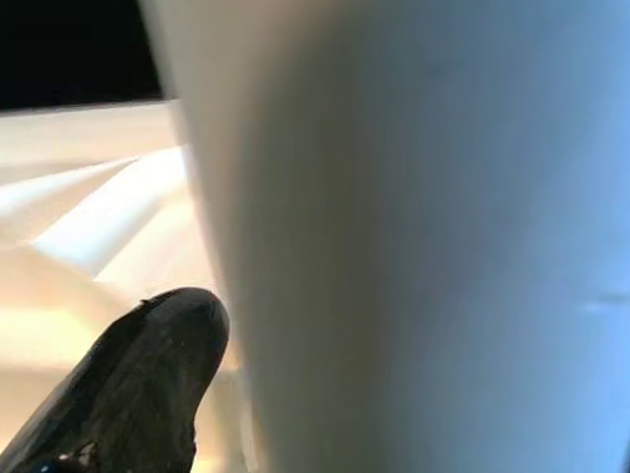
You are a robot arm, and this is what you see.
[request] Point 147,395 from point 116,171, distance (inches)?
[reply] 8 inches.
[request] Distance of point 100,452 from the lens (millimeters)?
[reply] 62 millimeters.
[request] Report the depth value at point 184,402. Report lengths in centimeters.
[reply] 8 centimeters.
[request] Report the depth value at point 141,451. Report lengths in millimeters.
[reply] 67 millimeters.
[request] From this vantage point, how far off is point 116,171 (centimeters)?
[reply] 24 centimeters.
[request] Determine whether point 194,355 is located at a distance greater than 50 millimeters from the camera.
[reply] Yes.
